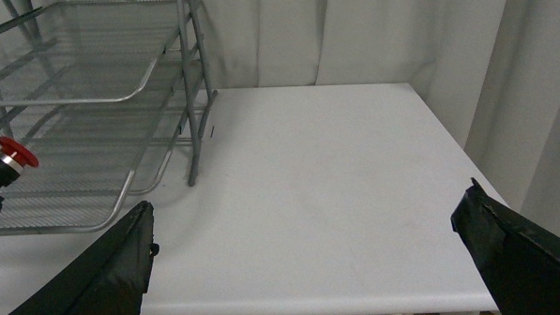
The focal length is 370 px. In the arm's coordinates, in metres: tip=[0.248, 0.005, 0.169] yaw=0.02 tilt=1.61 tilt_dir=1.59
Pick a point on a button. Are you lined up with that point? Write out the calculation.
Button: pixel (14, 154)
Going straight down, the gripper lands: below the image
Gap right in the image ≈ -0.208 m
Gap up in the image ≈ 0.172 m
Image right, in the arm's axes = (cos(yaw), sin(yaw)) = (cos(0.02), sin(0.02)) = (1.000, 0.020)
Image up, in the arm's axes = (-sin(yaw), cos(yaw)) = (-0.020, 1.000)
Move = gap right × image right + gap up × image up = -0.208 × (1.000, 0.020) + 0.172 × (-0.020, 1.000) = (-0.211, 0.168) m
Goal = tip + move = (0.248, 0.005) + (-0.211, 0.168) = (0.037, 0.173) m
Length of the move = √((-0.211)² + 0.168²) = 0.270 m
Lined up (within 0.02 m)? 0.270 ≥ 0.02, so no
